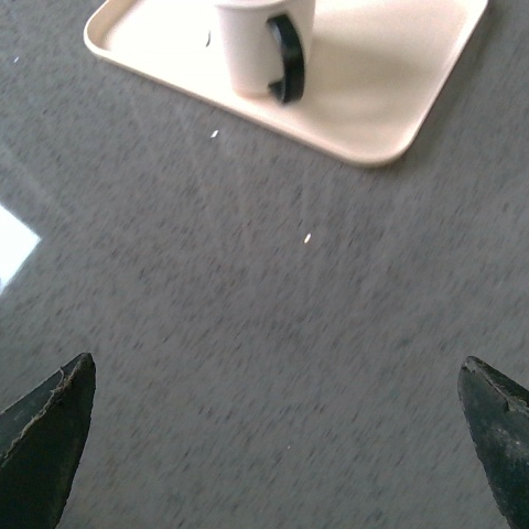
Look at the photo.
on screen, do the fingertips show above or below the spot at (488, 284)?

The fingertips appear below the spot at (488, 284) in the image.

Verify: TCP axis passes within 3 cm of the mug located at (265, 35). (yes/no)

No

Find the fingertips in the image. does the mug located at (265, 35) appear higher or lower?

The mug located at (265, 35) is higher in the image.

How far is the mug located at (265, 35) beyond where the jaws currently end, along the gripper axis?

The mug located at (265, 35): 24.3 cm.

